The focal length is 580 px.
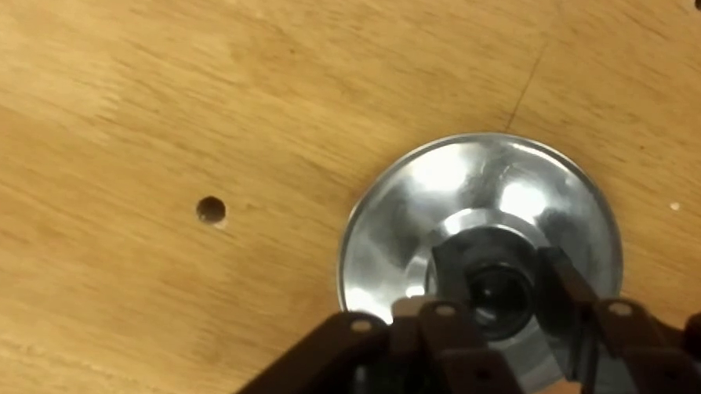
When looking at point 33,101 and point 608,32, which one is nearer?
point 608,32

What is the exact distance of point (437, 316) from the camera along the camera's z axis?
0.121 meters

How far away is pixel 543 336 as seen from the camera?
17.5cm

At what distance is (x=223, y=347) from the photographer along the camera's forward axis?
0.205 metres

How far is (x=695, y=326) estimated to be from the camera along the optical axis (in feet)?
0.385

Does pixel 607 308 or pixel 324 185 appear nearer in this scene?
pixel 607 308

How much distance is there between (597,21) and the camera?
0.170 m

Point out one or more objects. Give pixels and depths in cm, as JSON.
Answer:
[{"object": "knob", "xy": [501, 299], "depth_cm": 16.7}, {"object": "shiny lid", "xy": [480, 179], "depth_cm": 18.0}]

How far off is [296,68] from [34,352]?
13.6cm

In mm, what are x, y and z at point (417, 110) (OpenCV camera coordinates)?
(21, -27, 181)

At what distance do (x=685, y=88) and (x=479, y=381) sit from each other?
0.133 meters

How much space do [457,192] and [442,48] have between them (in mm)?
44

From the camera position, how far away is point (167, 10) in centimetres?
18.1

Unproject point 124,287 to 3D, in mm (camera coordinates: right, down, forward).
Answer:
(-76, 31, 202)

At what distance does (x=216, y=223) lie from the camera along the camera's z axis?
7.65 inches

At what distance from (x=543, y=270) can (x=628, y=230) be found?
0.046 metres

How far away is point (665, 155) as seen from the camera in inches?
6.99

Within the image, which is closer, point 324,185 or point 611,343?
point 611,343
